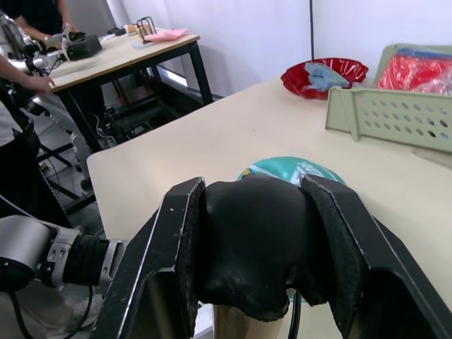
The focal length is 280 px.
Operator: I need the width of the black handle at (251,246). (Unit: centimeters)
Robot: ~3.5cm.
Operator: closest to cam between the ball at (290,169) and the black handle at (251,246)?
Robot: The black handle.
